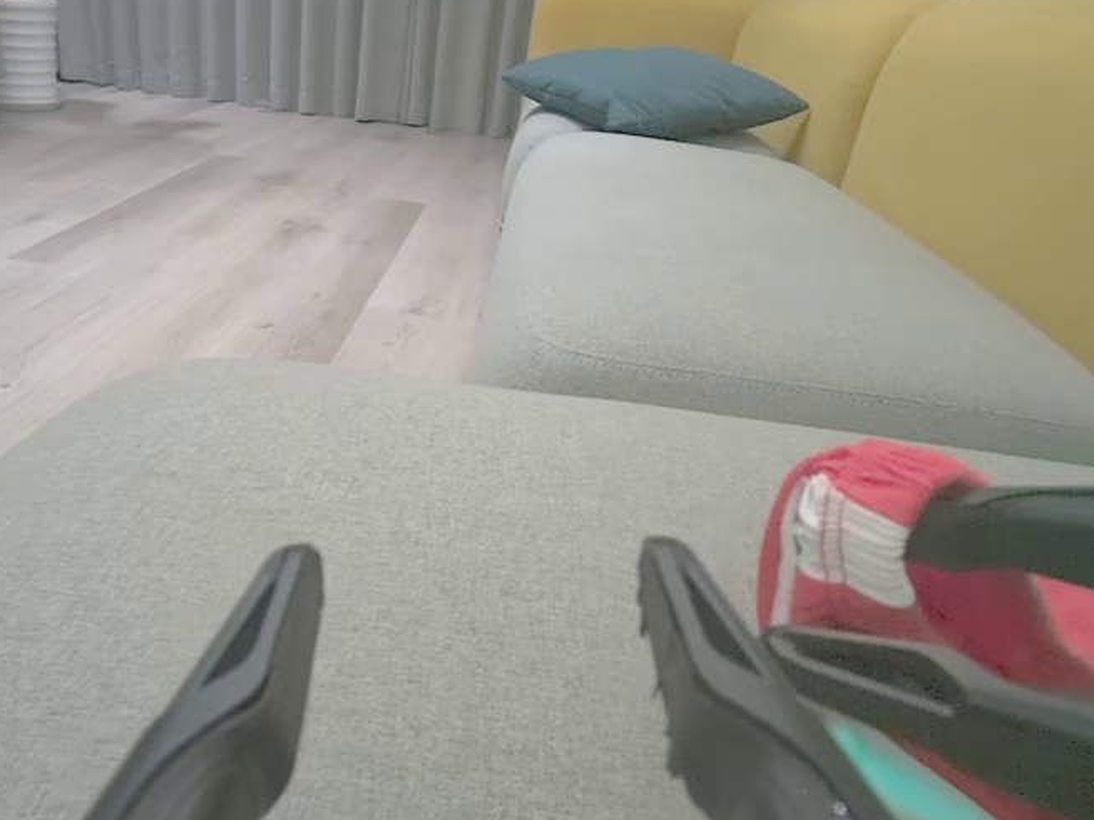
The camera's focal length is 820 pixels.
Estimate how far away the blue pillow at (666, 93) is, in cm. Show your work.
Real size ~ 56.4 cm
Edge pixels: (521, 93), (792, 93)
Size in the image = 792 - 521 = 271 px
Distance from the camera = focal length * real size / size in the image = 820 * 56.4 / 271 = 170.7 cm
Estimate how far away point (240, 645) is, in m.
0.09
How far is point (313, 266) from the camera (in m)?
1.79
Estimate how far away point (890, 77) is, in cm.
138.3
